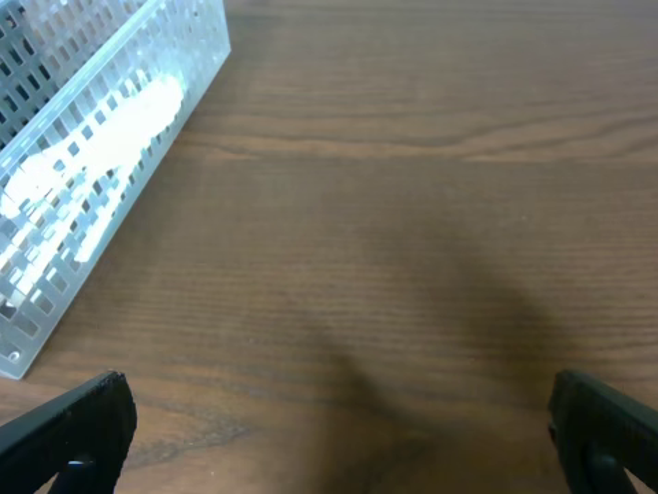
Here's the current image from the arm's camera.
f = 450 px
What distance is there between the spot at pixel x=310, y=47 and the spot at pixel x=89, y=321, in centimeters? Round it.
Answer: 29 centimeters
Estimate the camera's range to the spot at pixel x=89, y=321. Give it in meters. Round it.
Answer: 0.24 meters
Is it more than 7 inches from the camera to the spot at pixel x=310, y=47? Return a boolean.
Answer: True
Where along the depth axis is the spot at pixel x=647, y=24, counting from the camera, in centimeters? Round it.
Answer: 39 centimeters
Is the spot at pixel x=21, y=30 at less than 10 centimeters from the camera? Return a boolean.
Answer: False
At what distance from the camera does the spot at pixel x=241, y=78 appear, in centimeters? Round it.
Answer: 38 centimeters
